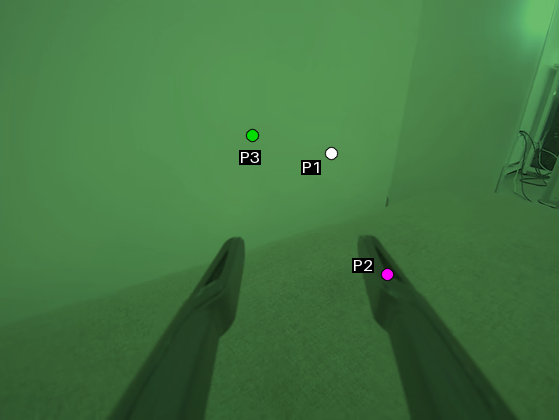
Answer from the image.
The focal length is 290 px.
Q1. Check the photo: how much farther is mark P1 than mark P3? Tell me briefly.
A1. Subtracting the depth of mark P3 from that of mark P1 gives 3.9 in.

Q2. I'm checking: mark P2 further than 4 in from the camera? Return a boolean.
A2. false

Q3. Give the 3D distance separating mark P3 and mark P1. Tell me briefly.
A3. The direct distance between mark P3 and mark P1 works out to 6.6 in.

